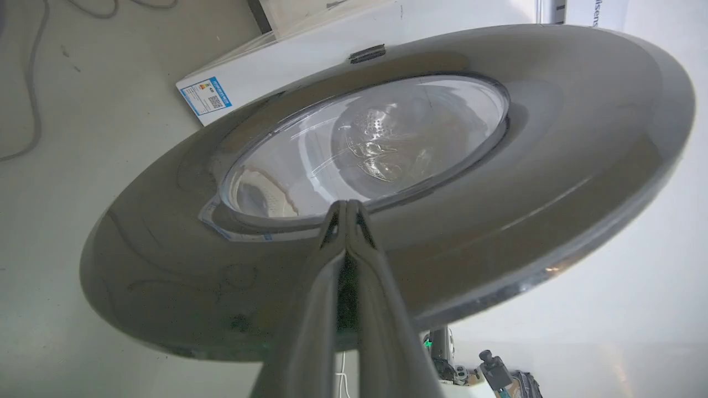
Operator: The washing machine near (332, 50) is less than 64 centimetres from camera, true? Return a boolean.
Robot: True
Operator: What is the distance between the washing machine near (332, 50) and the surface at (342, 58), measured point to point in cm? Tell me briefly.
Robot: Straight line: 2.3 centimetres.
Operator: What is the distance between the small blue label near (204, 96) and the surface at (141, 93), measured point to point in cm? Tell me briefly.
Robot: About 12.4 centimetres apart.
